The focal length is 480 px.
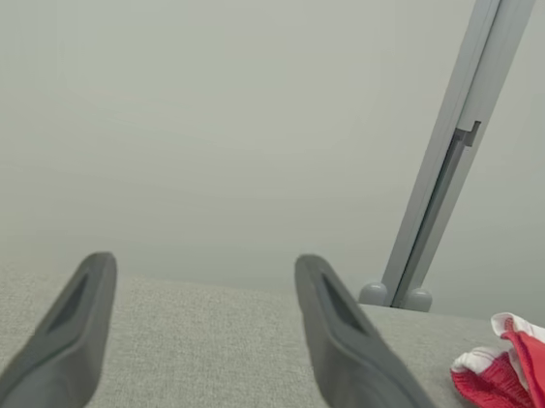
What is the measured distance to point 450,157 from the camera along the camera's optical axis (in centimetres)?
70.0

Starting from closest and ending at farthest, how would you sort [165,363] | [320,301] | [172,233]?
1. [320,301]
2. [165,363]
3. [172,233]

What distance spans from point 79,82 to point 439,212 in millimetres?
538

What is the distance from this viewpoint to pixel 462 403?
0.32m

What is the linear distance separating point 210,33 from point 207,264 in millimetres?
331

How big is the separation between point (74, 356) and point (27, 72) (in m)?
0.64

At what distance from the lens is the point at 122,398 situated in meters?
0.27

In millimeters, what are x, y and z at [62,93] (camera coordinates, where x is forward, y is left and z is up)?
(619, 282, 150)

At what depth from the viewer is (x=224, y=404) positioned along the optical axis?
0.909 feet

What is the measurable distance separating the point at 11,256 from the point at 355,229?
53.4 cm

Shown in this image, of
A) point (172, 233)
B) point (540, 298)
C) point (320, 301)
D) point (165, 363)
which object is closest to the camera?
point (320, 301)

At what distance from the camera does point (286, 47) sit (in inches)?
24.37

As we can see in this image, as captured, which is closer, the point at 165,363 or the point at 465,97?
the point at 165,363

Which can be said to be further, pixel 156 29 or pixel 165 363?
pixel 156 29

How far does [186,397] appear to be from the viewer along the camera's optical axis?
0.910 ft

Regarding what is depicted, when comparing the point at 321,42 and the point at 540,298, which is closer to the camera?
the point at 321,42

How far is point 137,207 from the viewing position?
68.4 centimetres

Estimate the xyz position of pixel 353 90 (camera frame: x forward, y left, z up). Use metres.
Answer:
(0.643, -0.104, 0.147)

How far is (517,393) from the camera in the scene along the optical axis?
0.29 meters

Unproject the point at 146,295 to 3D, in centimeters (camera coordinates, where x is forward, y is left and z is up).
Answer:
(38.7, 10.6, -7.8)

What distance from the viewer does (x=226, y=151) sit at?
2.170ft

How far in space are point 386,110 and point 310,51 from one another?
12.9 centimetres

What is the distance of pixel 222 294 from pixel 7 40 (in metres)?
0.46
